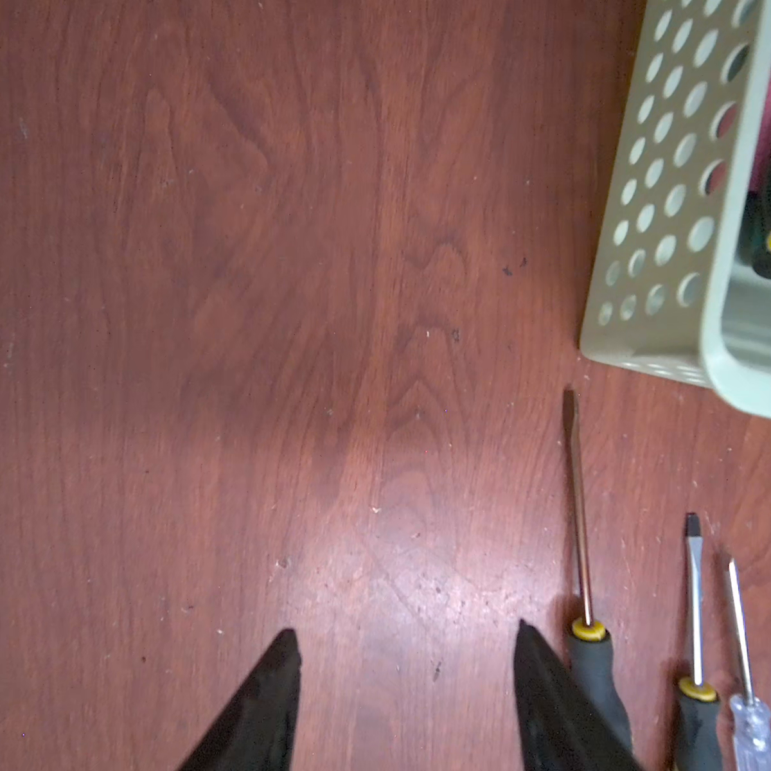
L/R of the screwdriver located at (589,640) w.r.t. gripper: right
